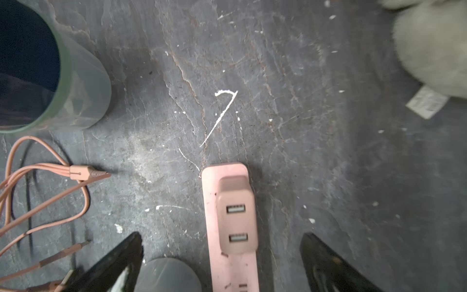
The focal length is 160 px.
**Question:** Does the end effector need a leftward or rightward shift to align with the navy cordless meat grinder located at <30, 63>?
**Answer:** left

**Question:** What depth would a depth sensor at the camera report for the pink power strip located at <232, 272>? In inches, please. Number only.
**Answer:** 6

**Question:** how far ahead of the gripper tips is the navy cordless meat grinder located at <30, 63> along its axis
In inches, please. Number only.
**Answer:** 2

**Question:** I need to point straight at the pink power strip located at <232, 272>. How much left/right, how much up/down? In inches, please.
**Answer:** 0 to the right, then 3 down

**Question:** Robot, how far up or down in your own frame do you need to shift to line up with the navy cordless meat grinder located at <30, 63>? In inches, please.
**Answer:** 3 up

